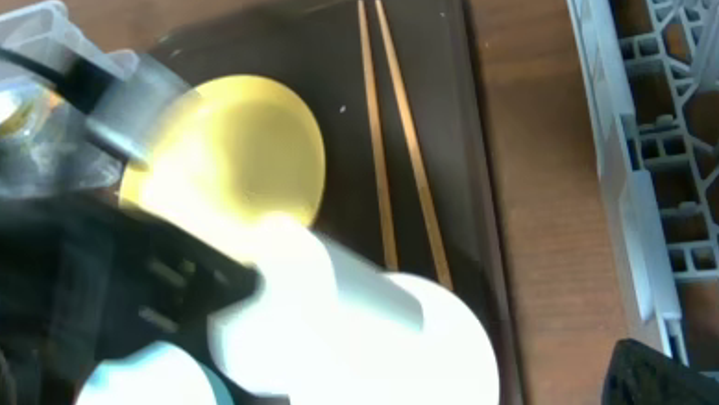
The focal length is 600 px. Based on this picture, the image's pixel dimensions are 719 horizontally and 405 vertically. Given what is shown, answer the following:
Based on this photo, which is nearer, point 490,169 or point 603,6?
point 603,6

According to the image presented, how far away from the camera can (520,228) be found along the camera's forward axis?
1.283 ft

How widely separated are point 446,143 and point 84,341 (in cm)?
27.4

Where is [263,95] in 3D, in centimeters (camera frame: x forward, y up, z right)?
(47.4, 8.6, -7.8)

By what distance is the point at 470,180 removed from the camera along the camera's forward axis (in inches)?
16.05

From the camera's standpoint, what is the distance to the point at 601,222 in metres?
0.378

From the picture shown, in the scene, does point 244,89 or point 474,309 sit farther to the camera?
point 244,89

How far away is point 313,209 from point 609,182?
7.38 inches

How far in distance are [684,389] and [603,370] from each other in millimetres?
294

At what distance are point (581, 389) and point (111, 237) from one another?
0.883 feet

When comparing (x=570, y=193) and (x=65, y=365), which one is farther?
(x=570, y=193)

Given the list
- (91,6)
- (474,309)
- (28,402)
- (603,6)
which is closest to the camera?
(603,6)

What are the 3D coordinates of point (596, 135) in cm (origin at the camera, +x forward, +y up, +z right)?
(36.1, 3.9, 13.5)

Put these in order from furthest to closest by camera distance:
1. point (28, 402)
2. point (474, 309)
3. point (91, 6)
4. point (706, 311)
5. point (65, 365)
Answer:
point (91, 6) → point (28, 402) → point (474, 309) → point (706, 311) → point (65, 365)

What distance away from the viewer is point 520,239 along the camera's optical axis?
15.32 inches

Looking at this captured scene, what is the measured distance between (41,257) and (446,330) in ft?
0.756

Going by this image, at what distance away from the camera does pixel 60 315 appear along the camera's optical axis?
0.222m

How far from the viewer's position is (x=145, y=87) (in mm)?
241

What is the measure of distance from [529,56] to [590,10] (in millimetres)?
109

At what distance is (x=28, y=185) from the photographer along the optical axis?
536 millimetres

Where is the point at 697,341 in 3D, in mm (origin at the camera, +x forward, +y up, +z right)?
(336, -72, 175)

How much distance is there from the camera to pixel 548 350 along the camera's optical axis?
365 mm

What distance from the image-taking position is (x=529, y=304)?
1.233 ft
